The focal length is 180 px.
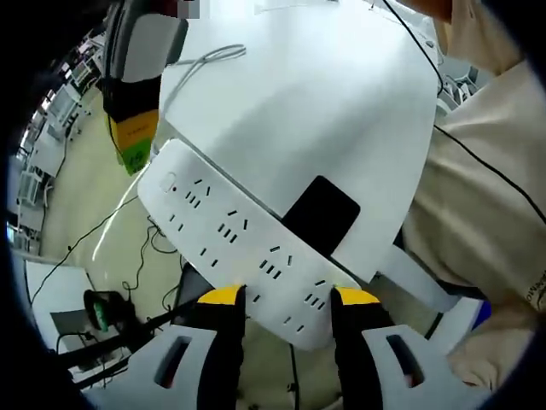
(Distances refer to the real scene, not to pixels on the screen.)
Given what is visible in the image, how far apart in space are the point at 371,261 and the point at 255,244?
0.335 ft

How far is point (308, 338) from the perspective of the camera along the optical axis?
0.113m

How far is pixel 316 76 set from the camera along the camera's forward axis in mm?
199

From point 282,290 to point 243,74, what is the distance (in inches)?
10.18

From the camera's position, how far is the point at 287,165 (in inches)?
6.29

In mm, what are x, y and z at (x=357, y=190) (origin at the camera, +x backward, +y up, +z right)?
(-157, 13, 66)

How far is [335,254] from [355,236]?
0.024 metres

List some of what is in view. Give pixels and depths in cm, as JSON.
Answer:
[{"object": "black mounting bracket", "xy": [321, 213], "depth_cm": 14.9}, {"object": "white table", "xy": [324, 103], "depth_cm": 18.4}, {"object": "white power strip", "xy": [230, 235], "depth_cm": 12.9}]

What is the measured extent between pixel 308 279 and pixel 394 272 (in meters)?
0.194

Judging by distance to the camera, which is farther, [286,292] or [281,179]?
[281,179]

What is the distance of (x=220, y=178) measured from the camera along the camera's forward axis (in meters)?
0.139

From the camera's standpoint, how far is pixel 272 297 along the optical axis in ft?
0.395

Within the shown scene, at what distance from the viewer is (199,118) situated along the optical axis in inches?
6.72

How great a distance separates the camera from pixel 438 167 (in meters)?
0.236

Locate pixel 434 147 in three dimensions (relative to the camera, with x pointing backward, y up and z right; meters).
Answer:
(-0.246, 0.113, 0.291)

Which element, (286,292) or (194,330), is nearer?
(194,330)

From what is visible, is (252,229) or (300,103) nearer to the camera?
(252,229)

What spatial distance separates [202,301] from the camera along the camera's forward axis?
0.076 metres
